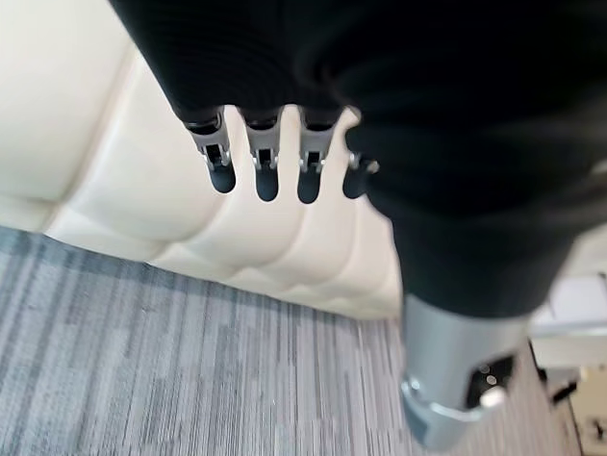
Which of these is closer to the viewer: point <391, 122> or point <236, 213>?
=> point <391, 122>
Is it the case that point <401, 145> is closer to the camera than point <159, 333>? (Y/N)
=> Y
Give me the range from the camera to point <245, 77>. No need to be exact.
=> 8 cm
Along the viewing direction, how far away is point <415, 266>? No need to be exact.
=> 6 cm
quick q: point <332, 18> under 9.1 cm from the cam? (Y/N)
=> Y
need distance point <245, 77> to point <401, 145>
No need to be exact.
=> 4 cm
